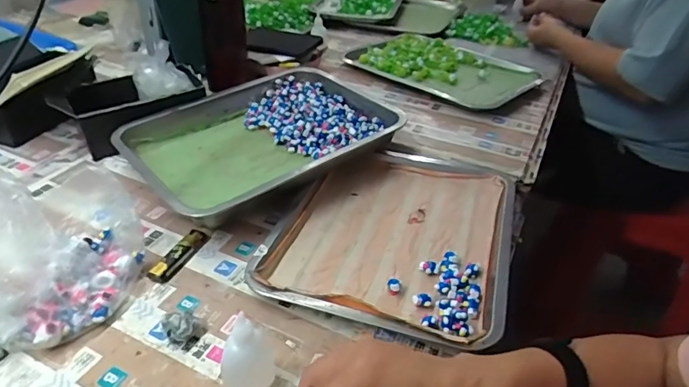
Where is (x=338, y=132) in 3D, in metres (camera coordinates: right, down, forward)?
(-0.008, -0.084, 0.666)

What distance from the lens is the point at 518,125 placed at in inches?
29.13

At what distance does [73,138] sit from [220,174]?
0.831ft

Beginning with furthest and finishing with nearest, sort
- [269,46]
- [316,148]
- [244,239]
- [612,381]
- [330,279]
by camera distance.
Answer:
[269,46] > [316,148] > [244,239] > [330,279] > [612,381]

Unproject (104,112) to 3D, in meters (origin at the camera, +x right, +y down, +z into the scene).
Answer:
(-0.331, -0.111, 0.669)

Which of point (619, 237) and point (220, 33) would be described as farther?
point (619, 237)

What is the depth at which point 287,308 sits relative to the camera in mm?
486

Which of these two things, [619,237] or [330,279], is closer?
[330,279]

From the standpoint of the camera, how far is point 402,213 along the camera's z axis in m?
0.605

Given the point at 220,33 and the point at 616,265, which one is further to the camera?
the point at 616,265

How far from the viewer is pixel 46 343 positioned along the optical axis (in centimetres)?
42.8

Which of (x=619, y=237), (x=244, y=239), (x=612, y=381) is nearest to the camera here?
(x=612, y=381)

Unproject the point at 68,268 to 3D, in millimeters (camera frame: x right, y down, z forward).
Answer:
(-269, 73, 473)

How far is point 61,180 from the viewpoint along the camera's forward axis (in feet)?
2.125

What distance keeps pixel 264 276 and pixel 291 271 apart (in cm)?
3.1

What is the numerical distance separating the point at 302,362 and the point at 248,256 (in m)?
0.155

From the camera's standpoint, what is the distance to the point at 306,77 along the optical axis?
2.484ft

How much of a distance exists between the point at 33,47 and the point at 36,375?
2.022 ft

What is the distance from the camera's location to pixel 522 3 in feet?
3.444

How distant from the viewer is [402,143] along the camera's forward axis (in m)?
0.693

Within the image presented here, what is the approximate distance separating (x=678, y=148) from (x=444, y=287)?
2.187 ft

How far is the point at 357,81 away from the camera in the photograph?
829mm

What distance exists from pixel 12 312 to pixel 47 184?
23.7 centimetres
